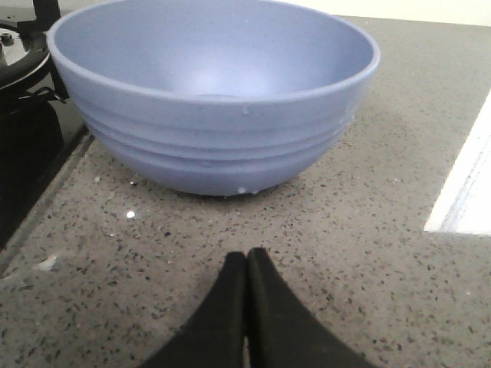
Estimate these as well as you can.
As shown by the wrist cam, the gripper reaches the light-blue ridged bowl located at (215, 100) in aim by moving up.
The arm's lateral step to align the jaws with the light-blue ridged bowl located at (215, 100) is 0.4 inches to the left.
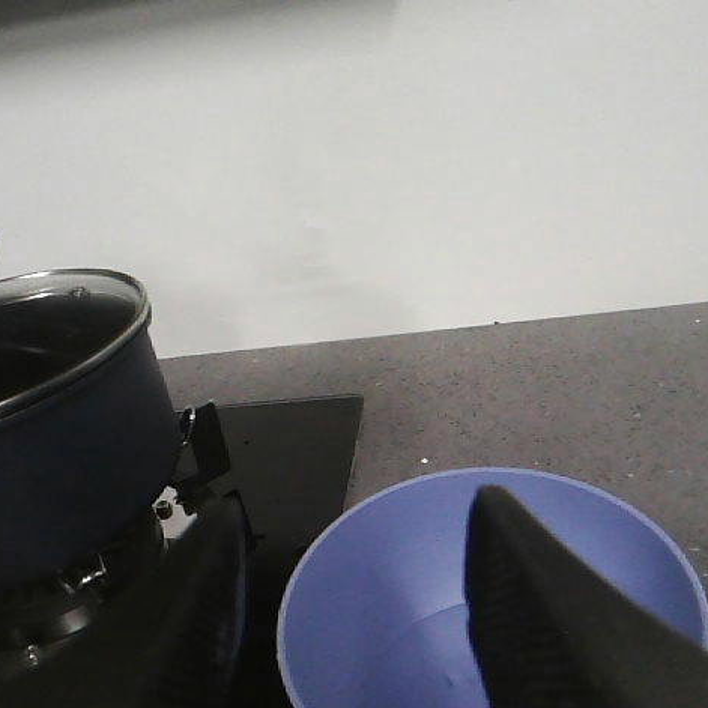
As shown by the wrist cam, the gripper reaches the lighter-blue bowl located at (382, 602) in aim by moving down.
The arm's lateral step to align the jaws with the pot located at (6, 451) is 5.5 inches to the left.
